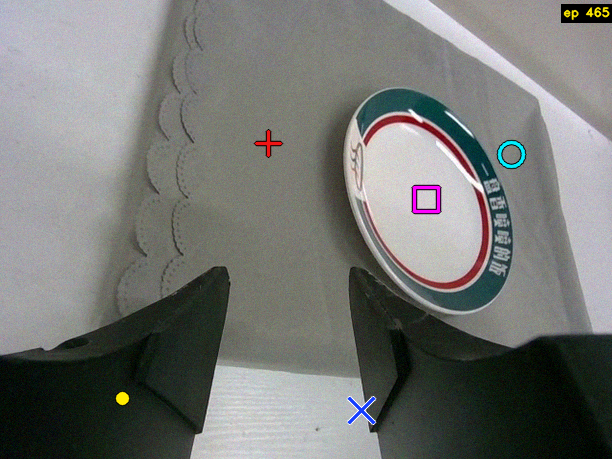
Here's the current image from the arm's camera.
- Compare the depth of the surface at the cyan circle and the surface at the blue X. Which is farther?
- the surface at the cyan circle
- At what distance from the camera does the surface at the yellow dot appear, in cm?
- 6.3cm
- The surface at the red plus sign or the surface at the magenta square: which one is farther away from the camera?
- the surface at the magenta square
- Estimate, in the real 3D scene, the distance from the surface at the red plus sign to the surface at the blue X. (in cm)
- 19.2cm
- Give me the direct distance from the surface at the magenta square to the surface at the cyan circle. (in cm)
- 17.9cm
